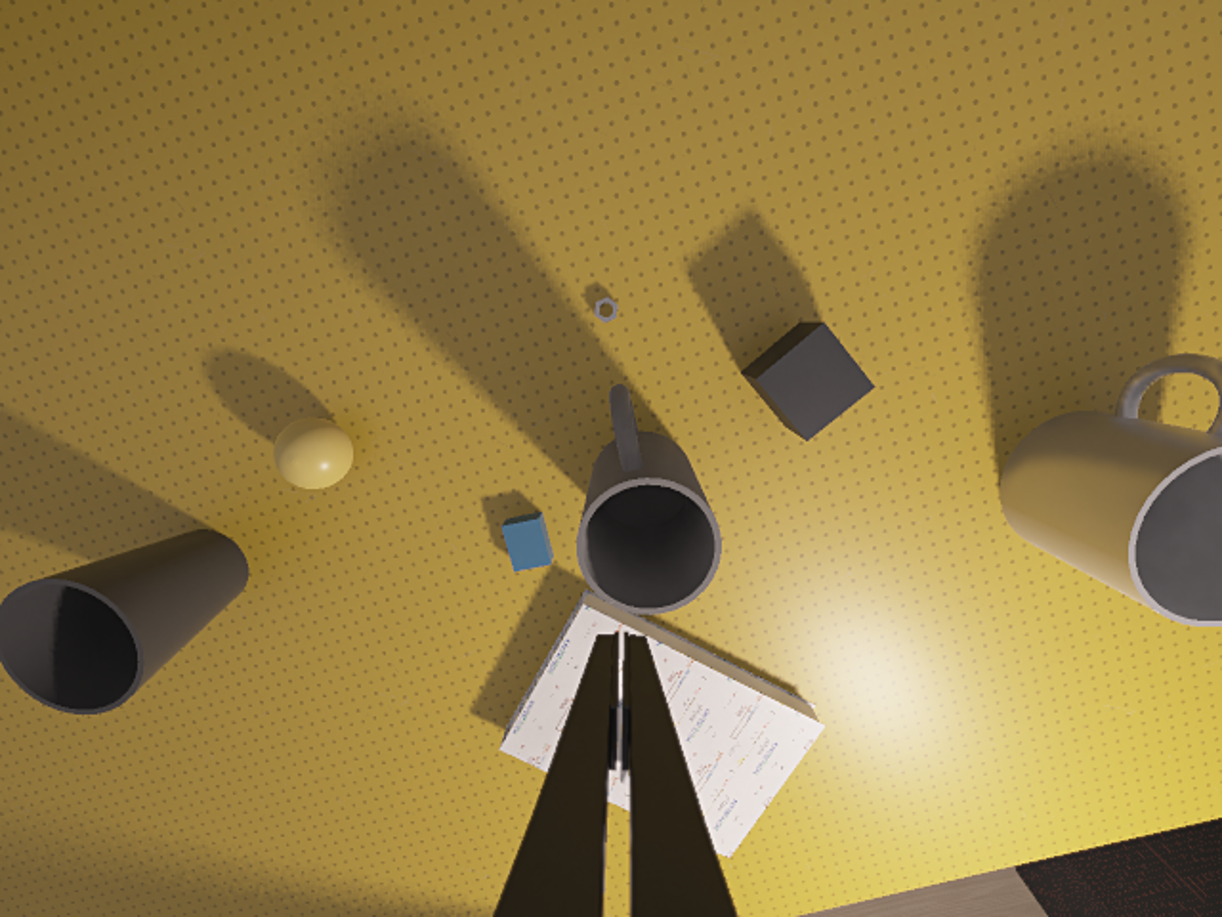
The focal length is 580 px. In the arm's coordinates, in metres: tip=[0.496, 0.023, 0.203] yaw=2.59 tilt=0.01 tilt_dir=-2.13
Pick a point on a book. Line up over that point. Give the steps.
Book: pixel (709, 707)
Spot straight below the gripper: (624, 467)
Error right in the picture: about 0.058 m
Error up in the picture: about -0.157 m
Picture right, in the arm's axes = (cos(yaw), sin(yaw)) = (cos(2.59), sin(2.59)) = (-0.852, 0.524)
Picture up, in the arm's axes = (-sin(yaw), cos(yaw)) = (-0.524, -0.852)
Move = error right * picture right + error up * picture up = 0.058 * (-0.852, 0.524) + (-0.157) * (-0.524, -0.852) = (0.033, 0.164) m
New position = tip + move = (0.496, 0.023) + (0.033, 0.164) = (0.529, 0.187) m
Distance to move = sqrt(0.033^2 + 0.164^2) = 0.167 m
Already lined up (within 0.02 m)? 0.167 >= 0.02, so no
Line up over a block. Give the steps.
Block: pixel (527, 541)
Spot straight below the gripper: (624, 467)
Error right in the picture: about -0.060 m
Error up in the picture: about -0.046 m
Picture right, in the arm's axes = (cos(yaw), sin(yaw)) = (cos(2.59), sin(2.59)) = (-0.852, 0.524)
Picture up, in the arm's axes = (-sin(yaw), cos(yaw)) = (-0.524, -0.852)
Move = error right * picture right + error up * picture up = -0.060 * (-0.852, 0.524) + (-0.046) * (-0.524, -0.852) = (0.075, 0.008) m
New position = tip + move = (0.496, 0.023) + (0.075, 0.008) = (0.571, 0.031) m
Distance to move = sqrt(0.075^2 + 0.008^2) = 0.075 m
Already lined up (within 0.02 m)? 0.075 >= 0.02, so no
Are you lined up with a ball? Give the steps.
Ball: pixel (312, 453)
Spot straight below the gripper: (624, 467)
Error right in the picture: about -0.177 m
Error up in the picture: about 0.014 m
Picture right, in the arm's axes = (cos(yaw), sin(yaw)) = (cos(2.59), sin(2.59)) = (-0.852, 0.524)
Picture up, in the arm's axes = (-sin(yaw), cos(yaw)) = (-0.524, -0.852)
Move = error right * picture right + error up * picture up = -0.177 * (-0.852, 0.524) + 0.014 * (-0.524, -0.852) = (0.143, -0.105) m
New position = tip + move = (0.496, 0.023) + (0.143, -0.105) = (0.639, -0.082) m
Distance to move = sqrt(0.143^2 + (-0.105)^2) = 0.177 m
Lined up (within 0.02 m)? 0.177 >= 0.02, so no
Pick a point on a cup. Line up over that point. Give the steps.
Cup: pixel (90, 640)
Spot straight below the gripper: (624, 467)
Error right in the picture: about -0.303 m
Error up in the picture: about -0.091 m
Picture right, in the arm's axes = (cos(yaw), sin(yaw)) = (cos(2.59), sin(2.59)) = (-0.852, 0.524)
Picture up, in the arm's axes = (-sin(yaw), cos(yaw)) = (-0.524, -0.852)
Move = error right * picture right + error up * picture up = -0.303 * (-0.852, 0.524) + (-0.091) * (-0.524, -0.852) = (0.306, -0.081) m
New position = tip + move = (0.496, 0.023) + (0.306, -0.081) = (0.802, -0.058) m
Distance to move = sqrt(0.306^2 + (-0.081)^2) = 0.317 m
Already lined up (within 0.02 m)? 0.317 >= 0.02, so no
